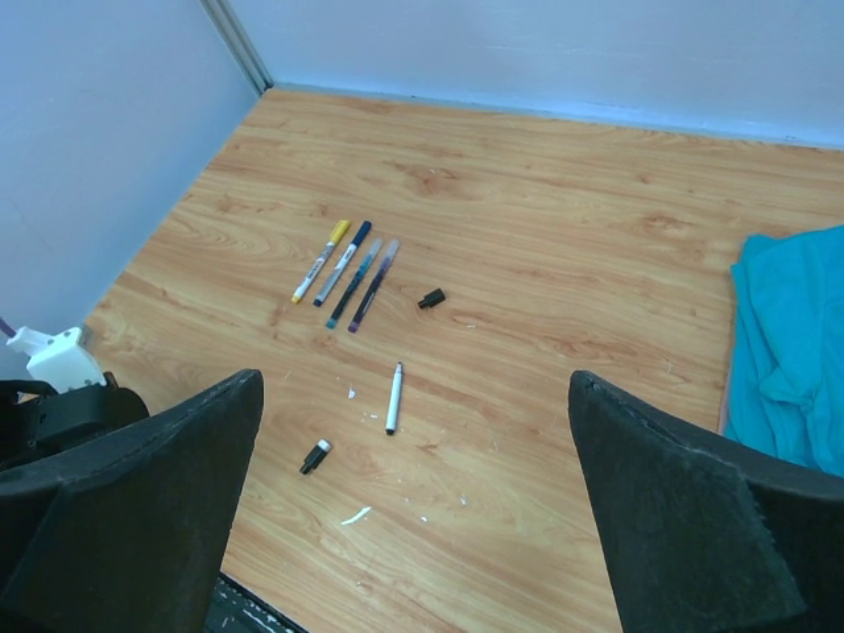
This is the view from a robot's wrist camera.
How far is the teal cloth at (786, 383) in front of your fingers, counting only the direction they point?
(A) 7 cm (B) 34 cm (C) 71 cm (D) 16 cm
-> D
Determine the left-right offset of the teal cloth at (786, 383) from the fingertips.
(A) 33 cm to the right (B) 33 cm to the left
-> A
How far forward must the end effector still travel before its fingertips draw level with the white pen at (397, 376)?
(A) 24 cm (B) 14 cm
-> A
